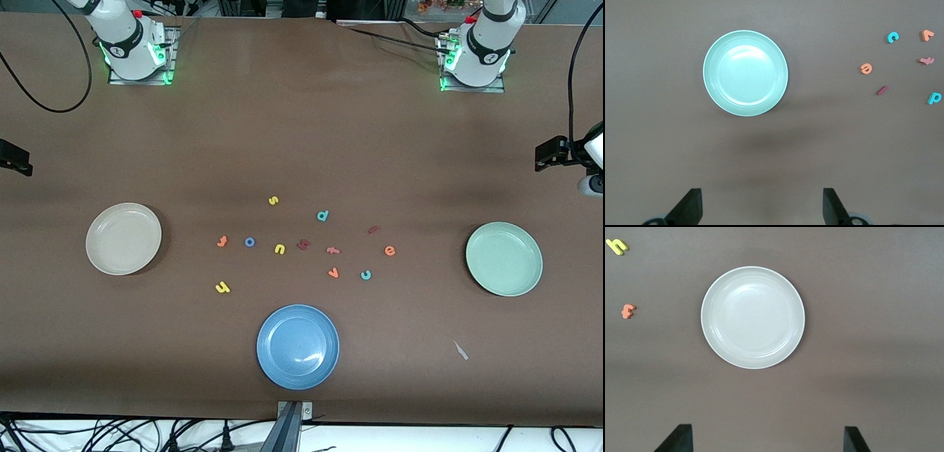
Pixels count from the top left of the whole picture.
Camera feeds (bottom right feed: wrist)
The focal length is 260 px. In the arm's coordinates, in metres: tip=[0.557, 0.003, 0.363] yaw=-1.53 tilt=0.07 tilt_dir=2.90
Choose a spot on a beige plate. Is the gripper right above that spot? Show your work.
Beige plate: at (753, 317)
Where the gripper would land: (784, 334)
Offset right in the picture ~ -0.061 m
Offset up in the picture ~ 0.035 m
Picture right, in the arm's axes = (cos(yaw), sin(yaw)) = (cos(-1.53), sin(-1.53)) = (0.041, -0.999)
Picture up, in the arm's axes = (-sin(yaw), cos(yaw)) = (0.999, 0.041)
Move = offset right * picture right + offset up * picture up = -0.061 * (0.041, -0.999) + 0.035 * (0.999, 0.041) = (0.032, 0.062) m
Goal = tip + move = (0.557, 0.003) + (0.032, 0.062) = (0.589, 0.065) m
Distance to move = sqrt(0.032**2 + 0.062**2) = 0.070 m
Lined up (within 0.02 m)? 0.070 >= 0.02, so no
